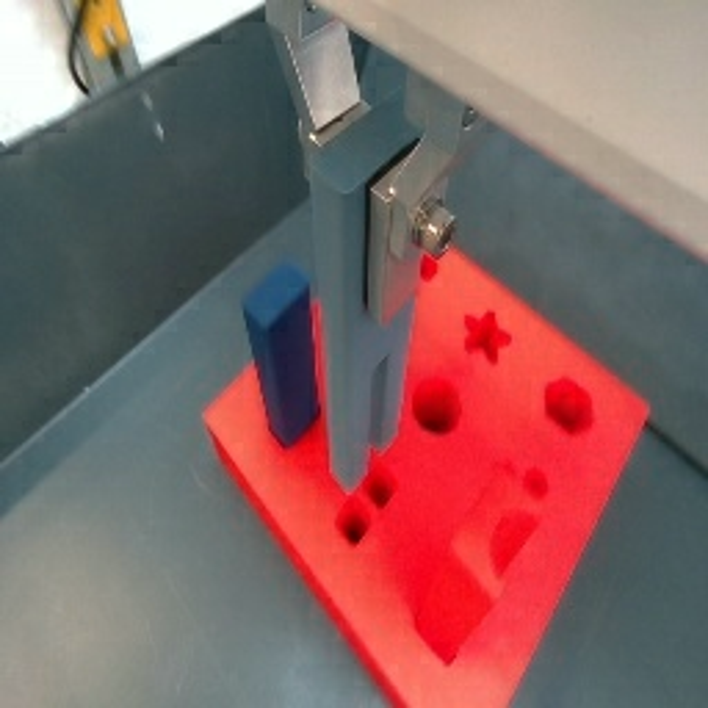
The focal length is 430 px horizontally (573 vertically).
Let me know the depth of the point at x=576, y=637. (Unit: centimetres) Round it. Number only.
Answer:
29
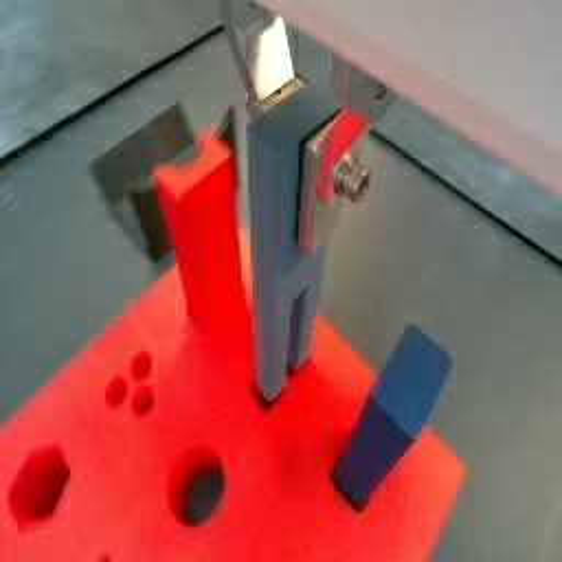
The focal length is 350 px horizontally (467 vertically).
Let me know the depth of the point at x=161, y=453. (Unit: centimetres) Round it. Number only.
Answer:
22
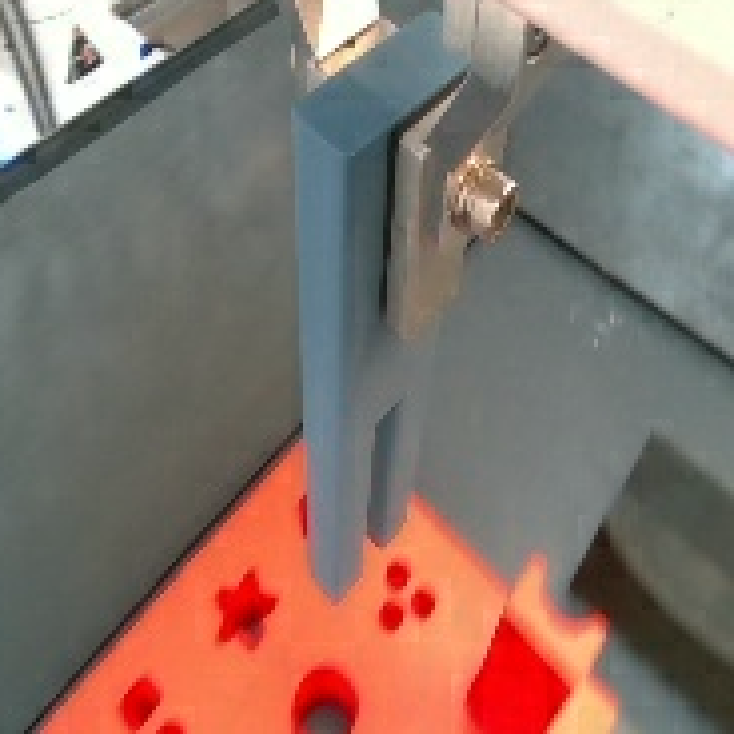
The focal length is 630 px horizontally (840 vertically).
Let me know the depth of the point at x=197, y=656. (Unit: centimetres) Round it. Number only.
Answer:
36
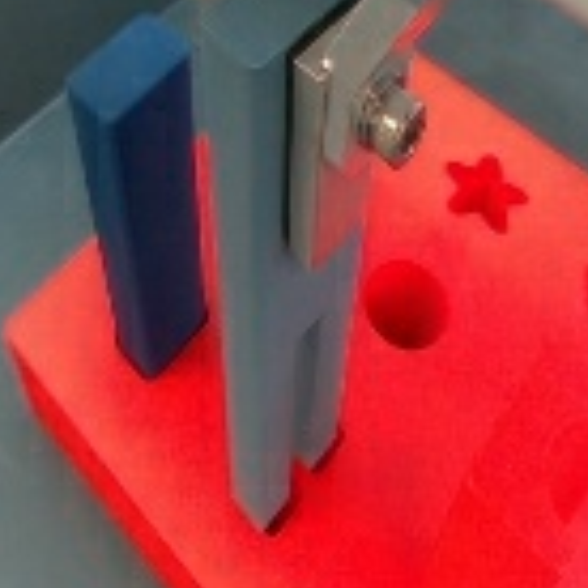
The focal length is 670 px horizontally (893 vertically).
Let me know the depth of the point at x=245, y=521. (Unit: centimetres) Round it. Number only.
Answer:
23
